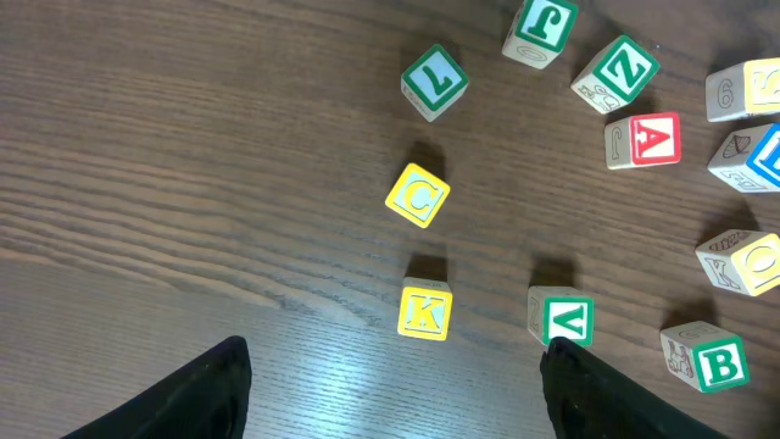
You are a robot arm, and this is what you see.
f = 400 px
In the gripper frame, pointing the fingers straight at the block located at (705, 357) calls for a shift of 7 in to the right and 4 in down.
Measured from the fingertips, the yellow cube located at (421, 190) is 6 in away.
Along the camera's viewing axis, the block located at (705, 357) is 9 in out.
